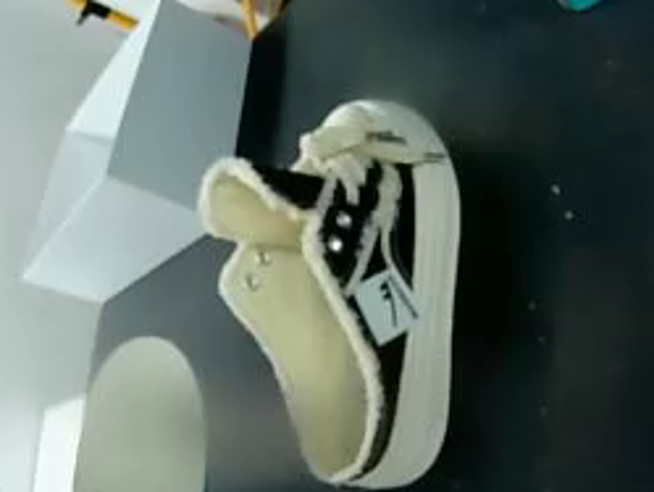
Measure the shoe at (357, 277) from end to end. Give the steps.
Real span ≈ 19.6 cm
Endpoints: (300, 151), (437, 453)
Span in pixels = √((437 - 300)² + (453 - 151)²) = 332 px
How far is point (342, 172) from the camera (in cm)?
30.1
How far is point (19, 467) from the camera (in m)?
1.493
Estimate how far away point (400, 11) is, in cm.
42.6
